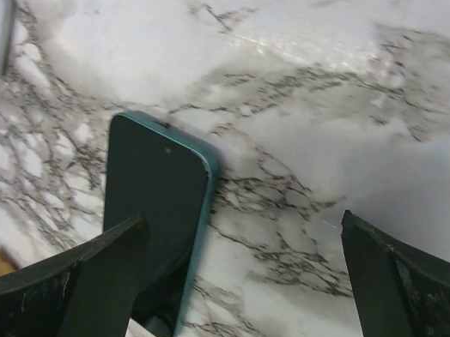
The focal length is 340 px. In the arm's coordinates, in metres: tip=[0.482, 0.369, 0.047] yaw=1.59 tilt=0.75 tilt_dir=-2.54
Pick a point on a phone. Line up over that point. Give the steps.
Phone: pixel (163, 171)
Where the gripper would land: (267, 206)
Gap right in the image ≈ -0.055 m
Gap up in the image ≈ 0.015 m
Image right, in the arm's axes = (cos(yaw), sin(yaw)) = (cos(1.59), sin(1.59)) = (-0.019, 1.000)
Image up, in the arm's axes = (-sin(yaw), cos(yaw)) = (-1.000, -0.019)
Move = gap right × image right + gap up × image up = -0.055 × (-0.019, 1.000) + 0.015 × (-1.000, -0.019) = (-0.014, -0.055) m
New position = tip + move = (0.482, 0.369) + (-0.014, -0.055) = (0.468, 0.314) m
Distance to move = √((-0.014)² + (-0.055)²) = 0.057 m
Already lined up (within 0.02 m)? 0.057 ≥ 0.02, so no
